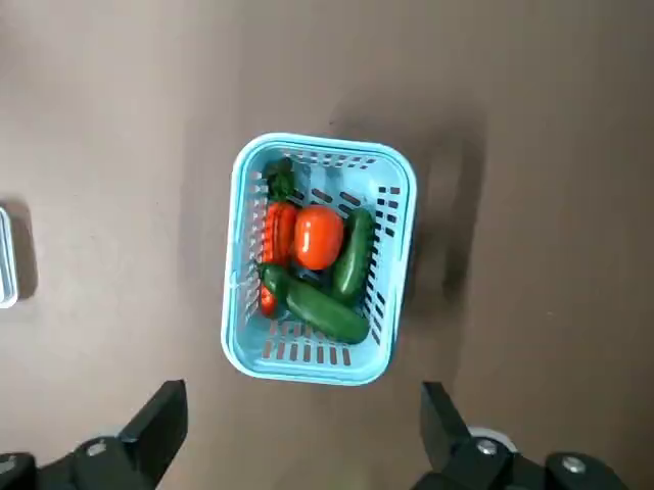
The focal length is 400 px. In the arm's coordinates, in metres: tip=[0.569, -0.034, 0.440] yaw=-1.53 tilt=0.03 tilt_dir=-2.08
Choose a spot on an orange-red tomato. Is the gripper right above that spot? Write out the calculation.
Orange-red tomato: pixel (319, 225)
Spot straight below the gripper: (315, 252)
Error right in the image ≈ 0.005 m
Error up in the image ≈ 0.036 m
Image right, in the arm's axes = (cos(yaw), sin(yaw)) = (cos(-1.53), sin(-1.53)) = (0.041, -0.999)
Image up, in the arm's axes = (-sin(yaw), cos(yaw)) = (0.999, 0.041)
Move = error right × image right + error up × image up = 0.005 × (0.041, -0.999) + 0.036 × (0.999, 0.041) = (0.036, -0.004) m
New position = tip + move = (0.569, -0.034) + (0.036, -0.004) = (0.605, -0.038) m
Length of the move = √(0.036² + (-0.004)²) = 0.036 m
Lined up (within 0.02 m)? 0.036 ≥ 0.02, so no
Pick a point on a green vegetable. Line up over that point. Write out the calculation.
Green vegetable: pixel (330, 316)
Spot straight below the gripper: (315, 252)
Error right in the image ≈ 0.020 m
Error up in the image ≈ -0.086 m
Image right, in the arm's axes = (cos(yaw), sin(yaw)) = (cos(-1.53), sin(-1.53)) = (0.041, -0.999)
Image up, in the arm's axes = (-sin(yaw), cos(yaw)) = (0.999, 0.041)
Move = error right × image right + error up × image up = 0.020 × (0.041, -0.999) + (-0.086) × (0.999, 0.041) = (-0.085, -0.024) m
New position = tip + move = (0.569, -0.034) + (-0.085, -0.024) = (0.484, -0.058) m
Length of the move = √((-0.085)² + (-0.024)²) = 0.088 m
Lined up before the move (within 0.02 m)? 0.088 ≥ 0.02, so no
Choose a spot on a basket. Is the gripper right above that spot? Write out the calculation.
Basket: pixel (343, 176)
Spot straight below the gripper: (315, 252)
Error right in the image ≈ 0.041 m
Error up in the image ≈ 0.100 m
Image right, in the arm's axes = (cos(yaw), sin(yaw)) = (cos(-1.53), sin(-1.53)) = (0.041, -0.999)
Image up, in the arm's axes = (-sin(yaw), cos(yaw)) = (0.999, 0.041)
Move = error right × image right + error up × image up = 0.041 × (0.041, -0.999) + 0.100 × (0.999, 0.041) = (0.102, -0.037) m
New position = tip + move = (0.569, -0.034) + (0.102, -0.037) = (0.671, -0.071) m
Length of the move = √(0.102² + (-0.037)²) = 0.109 m
Lined up (within 0.02 m)? 0.109 ≥ 0.02, so no
